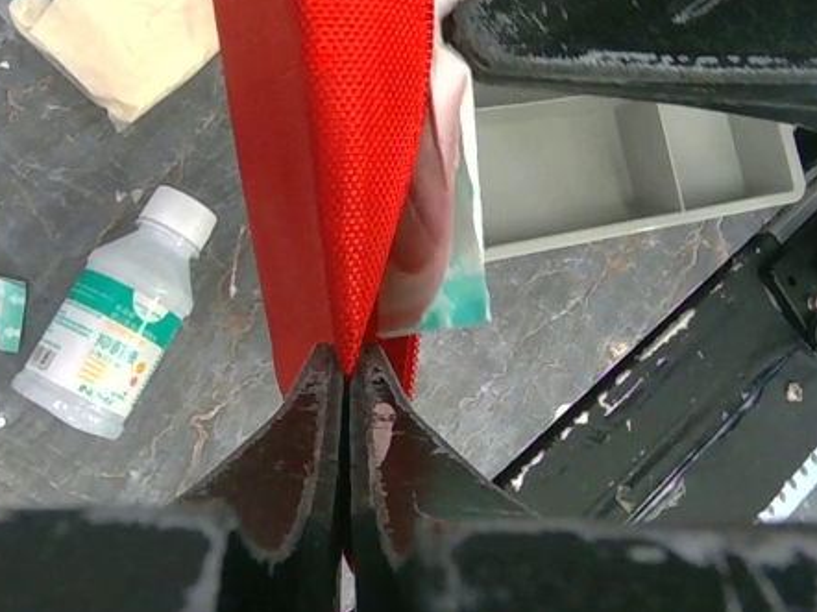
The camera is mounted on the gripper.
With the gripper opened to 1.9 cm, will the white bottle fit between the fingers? no
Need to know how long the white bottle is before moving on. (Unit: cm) about 9.8 cm
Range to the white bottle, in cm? about 30.1 cm
